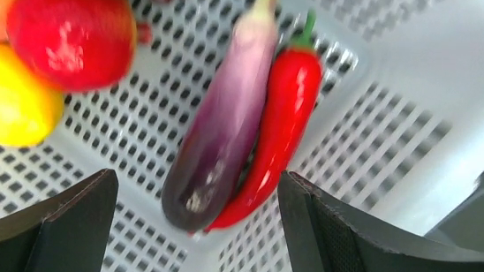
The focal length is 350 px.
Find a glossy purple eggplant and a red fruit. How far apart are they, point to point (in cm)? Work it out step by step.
Glossy purple eggplant: pixel (202, 177), depth ≈ 22.5 cm
Red fruit: pixel (71, 26), depth ≈ 19.0 cm
Gap across the image ≈ 11.4 cm
Depth gap = 22.5 - 19.0 = 3.5 cm
Distance = √(gap across the image² + depth gap²) = √(11.4² + 3.5²) = 11.9 cm
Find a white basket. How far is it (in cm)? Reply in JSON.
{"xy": [376, 89], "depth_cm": 21.2}
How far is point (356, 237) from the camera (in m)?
0.076
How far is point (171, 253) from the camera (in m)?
0.266
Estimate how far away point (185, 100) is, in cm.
25.5
